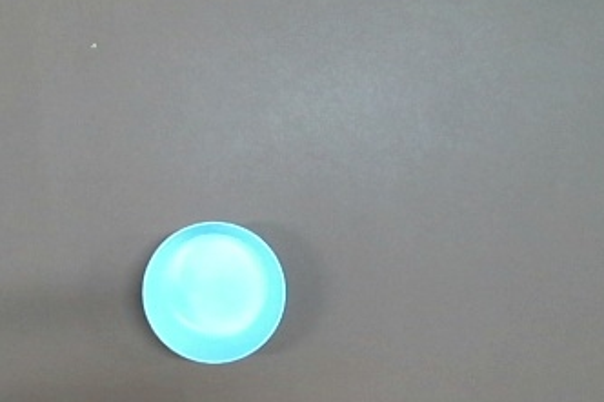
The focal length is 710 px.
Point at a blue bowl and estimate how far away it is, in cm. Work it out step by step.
Pixel: (211, 286)
Edge pixels: (142, 292), (284, 292)
Size in the image = 284 − 142 = 142 px
True size ≈ 12.2 cm
Distance from the camera = focal length × true size ÷ size in the image = 710 × 12.2 ÷ 142 = 61.0 cm
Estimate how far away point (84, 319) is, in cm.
64.0
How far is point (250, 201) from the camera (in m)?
0.616
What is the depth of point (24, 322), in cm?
64.3
